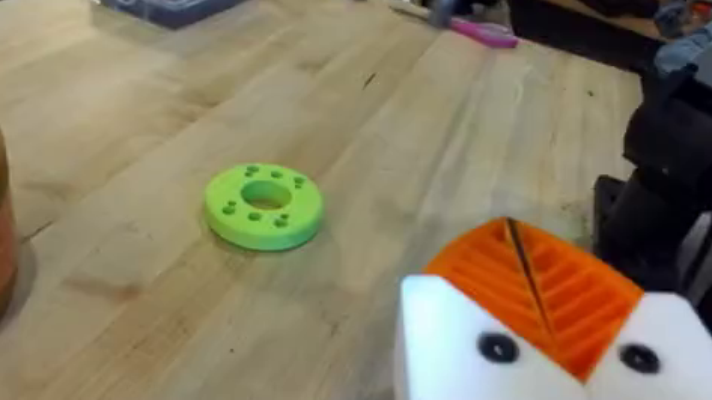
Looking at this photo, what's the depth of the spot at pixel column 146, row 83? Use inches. 22.3 in
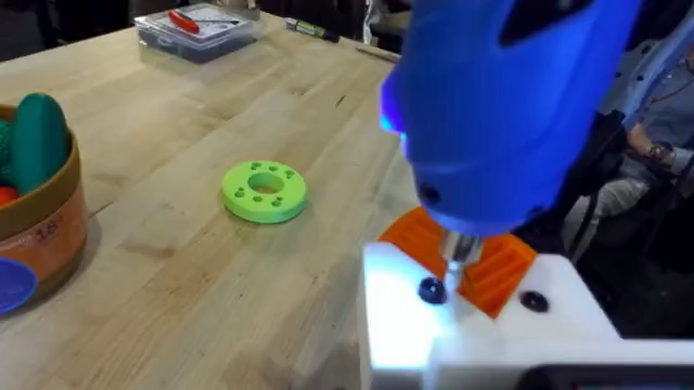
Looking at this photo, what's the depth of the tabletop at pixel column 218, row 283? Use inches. 13.1 in
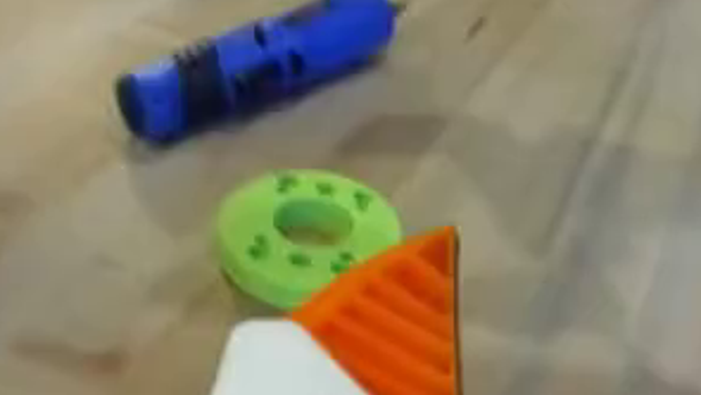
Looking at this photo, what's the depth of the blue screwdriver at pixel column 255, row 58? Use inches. 20.3 in
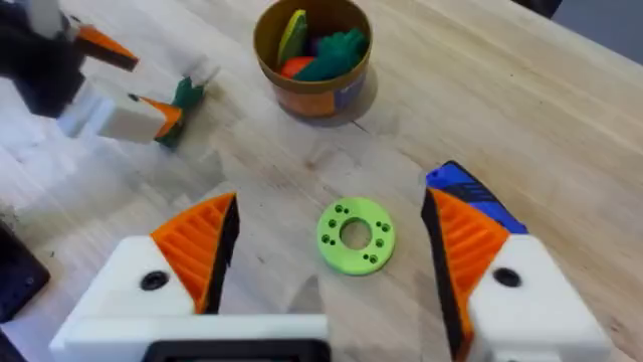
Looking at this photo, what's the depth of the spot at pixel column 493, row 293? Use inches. 4.3 in
